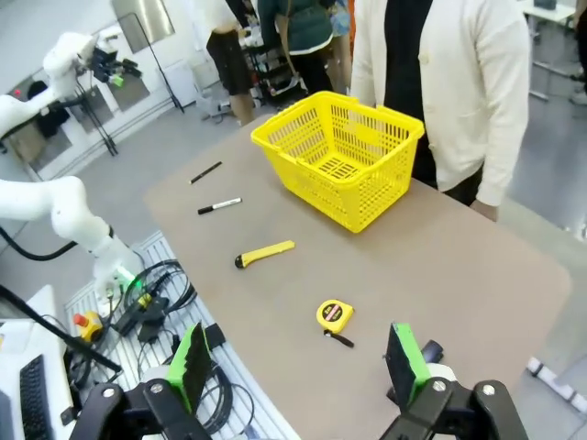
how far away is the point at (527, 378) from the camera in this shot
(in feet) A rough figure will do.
4

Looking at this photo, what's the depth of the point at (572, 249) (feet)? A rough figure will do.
5

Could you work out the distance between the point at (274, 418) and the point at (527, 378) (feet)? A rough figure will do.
4

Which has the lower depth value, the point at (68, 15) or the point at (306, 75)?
point at (306, 75)

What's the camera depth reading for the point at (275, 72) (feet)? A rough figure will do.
10

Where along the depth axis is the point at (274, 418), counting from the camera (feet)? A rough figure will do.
2

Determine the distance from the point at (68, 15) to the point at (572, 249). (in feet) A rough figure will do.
17

